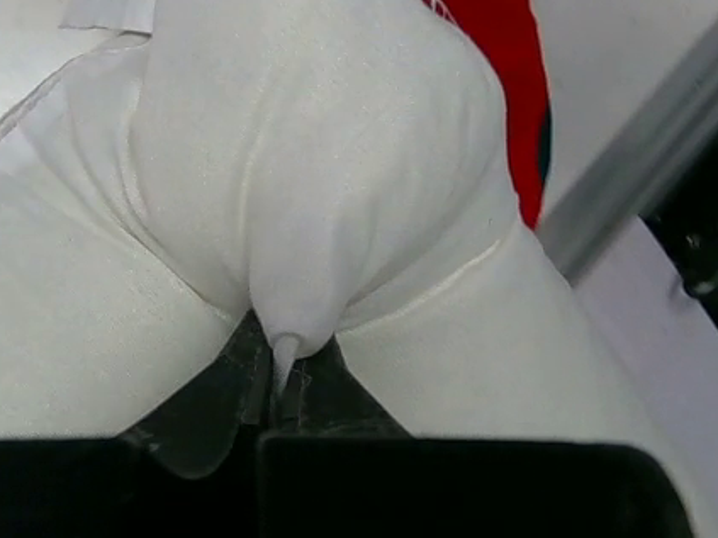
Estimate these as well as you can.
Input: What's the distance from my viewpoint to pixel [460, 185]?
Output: 168 mm
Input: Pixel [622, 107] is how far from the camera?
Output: 495 mm
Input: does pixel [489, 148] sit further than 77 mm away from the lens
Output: Yes
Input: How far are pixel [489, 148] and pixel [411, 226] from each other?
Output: 34 mm
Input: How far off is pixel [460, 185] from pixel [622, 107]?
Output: 379 mm
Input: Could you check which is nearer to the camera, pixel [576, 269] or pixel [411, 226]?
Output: Pixel [411, 226]
